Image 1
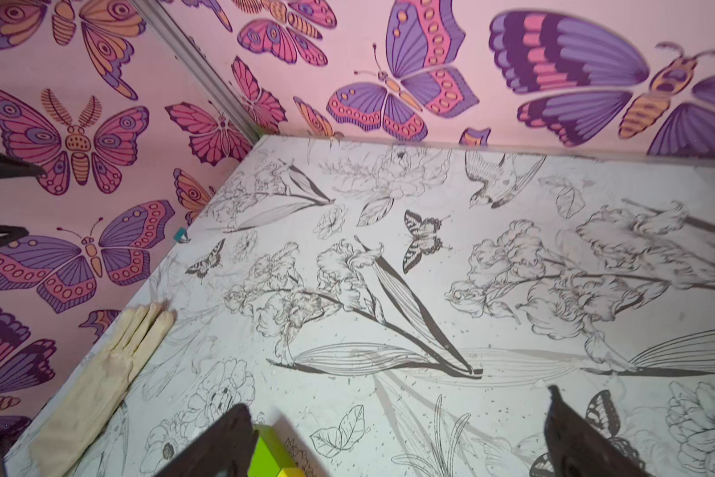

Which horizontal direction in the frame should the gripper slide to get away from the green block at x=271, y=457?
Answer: right
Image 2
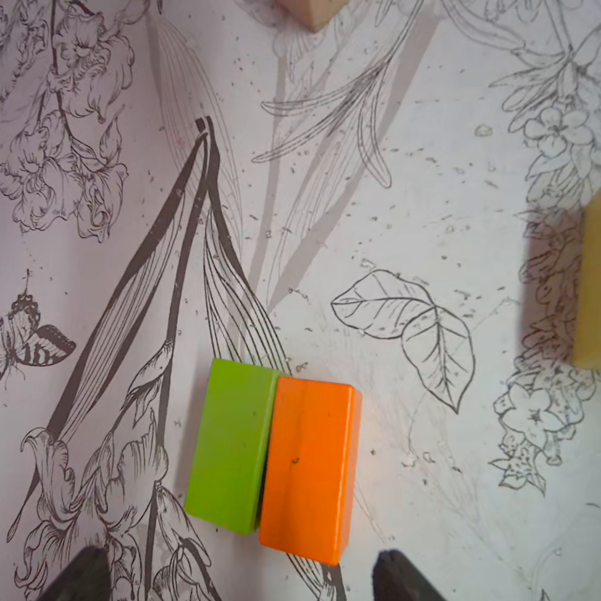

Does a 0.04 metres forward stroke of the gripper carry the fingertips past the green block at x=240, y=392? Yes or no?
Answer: no
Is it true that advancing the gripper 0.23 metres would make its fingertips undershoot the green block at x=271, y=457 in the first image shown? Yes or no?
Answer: no
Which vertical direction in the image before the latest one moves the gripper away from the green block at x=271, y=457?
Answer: up
